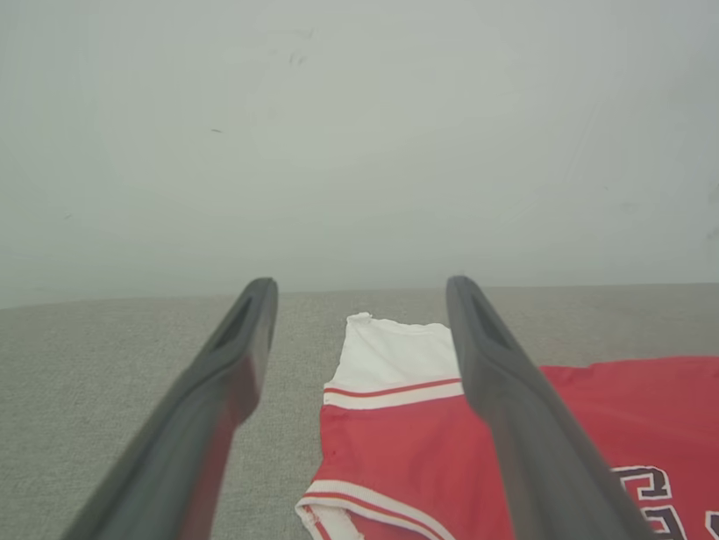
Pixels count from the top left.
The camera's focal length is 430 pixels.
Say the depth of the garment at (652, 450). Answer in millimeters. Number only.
283

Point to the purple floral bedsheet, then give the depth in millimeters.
can't see any purple floral bedsheet

